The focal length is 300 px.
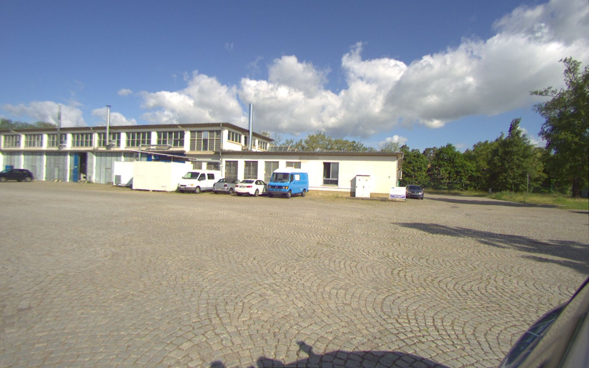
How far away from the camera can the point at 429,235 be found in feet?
32.3

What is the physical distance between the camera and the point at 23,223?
27.6 feet

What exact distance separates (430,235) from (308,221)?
3.99 metres

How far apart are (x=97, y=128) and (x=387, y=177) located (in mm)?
37282

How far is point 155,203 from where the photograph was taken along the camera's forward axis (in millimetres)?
15677

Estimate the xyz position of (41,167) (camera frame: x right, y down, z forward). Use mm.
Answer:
(-36443, -1877, 44611)

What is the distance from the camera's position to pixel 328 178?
30.0 m

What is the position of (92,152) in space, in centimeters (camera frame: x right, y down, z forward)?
(-2660, -365, 4082)

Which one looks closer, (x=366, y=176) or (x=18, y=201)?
(x=18, y=201)

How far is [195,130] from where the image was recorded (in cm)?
3562

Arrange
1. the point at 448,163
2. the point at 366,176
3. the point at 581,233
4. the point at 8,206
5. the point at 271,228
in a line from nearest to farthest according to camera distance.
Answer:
the point at 271,228
the point at 581,233
the point at 8,206
the point at 366,176
the point at 448,163

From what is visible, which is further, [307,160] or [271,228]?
[307,160]

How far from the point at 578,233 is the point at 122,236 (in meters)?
15.4

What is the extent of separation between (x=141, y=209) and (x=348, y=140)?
69228 millimetres

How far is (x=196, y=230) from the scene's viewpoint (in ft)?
26.9

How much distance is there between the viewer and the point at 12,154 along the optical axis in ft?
154

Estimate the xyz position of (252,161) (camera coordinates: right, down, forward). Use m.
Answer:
(-4.14, -1.96, 32.84)

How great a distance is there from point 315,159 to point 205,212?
1917 cm

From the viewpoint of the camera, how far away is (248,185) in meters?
24.6

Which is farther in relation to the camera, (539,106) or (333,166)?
(539,106)

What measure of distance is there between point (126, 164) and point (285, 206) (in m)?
24.1

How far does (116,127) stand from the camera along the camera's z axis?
3943cm

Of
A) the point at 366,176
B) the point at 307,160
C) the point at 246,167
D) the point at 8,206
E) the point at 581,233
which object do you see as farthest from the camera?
the point at 246,167
